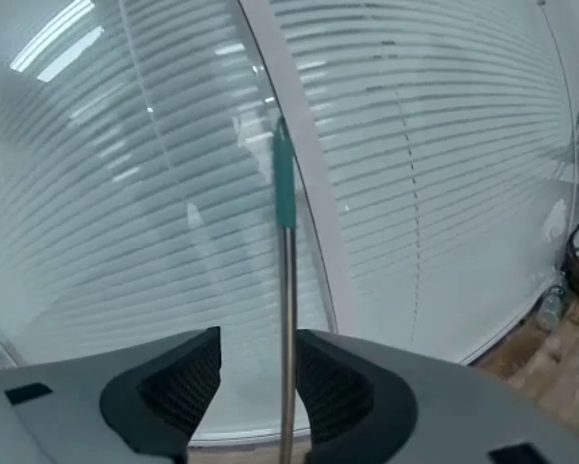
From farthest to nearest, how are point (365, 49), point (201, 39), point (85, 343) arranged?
point (85, 343) > point (365, 49) > point (201, 39)

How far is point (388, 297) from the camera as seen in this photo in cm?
31.0

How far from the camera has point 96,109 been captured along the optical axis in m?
0.159

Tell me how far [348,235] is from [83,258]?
15.35 inches

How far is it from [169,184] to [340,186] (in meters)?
0.207

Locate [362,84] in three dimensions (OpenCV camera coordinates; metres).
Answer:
(0.094, -0.177, 0.213)

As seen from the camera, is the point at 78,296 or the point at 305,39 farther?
the point at 78,296

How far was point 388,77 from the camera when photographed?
214mm

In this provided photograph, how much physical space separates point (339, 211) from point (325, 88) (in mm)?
148

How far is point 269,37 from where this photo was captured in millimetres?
169

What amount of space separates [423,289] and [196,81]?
1.453 ft

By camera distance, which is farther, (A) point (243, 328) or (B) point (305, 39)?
(A) point (243, 328)

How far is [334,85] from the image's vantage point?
209mm

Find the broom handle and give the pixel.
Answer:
[286,325]

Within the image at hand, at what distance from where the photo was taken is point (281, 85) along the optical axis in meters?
0.190

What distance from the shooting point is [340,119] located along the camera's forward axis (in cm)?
22.1

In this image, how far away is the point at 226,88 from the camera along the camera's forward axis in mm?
190

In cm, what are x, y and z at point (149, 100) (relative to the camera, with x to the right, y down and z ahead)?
(-15.7, -15.4, 17.4)
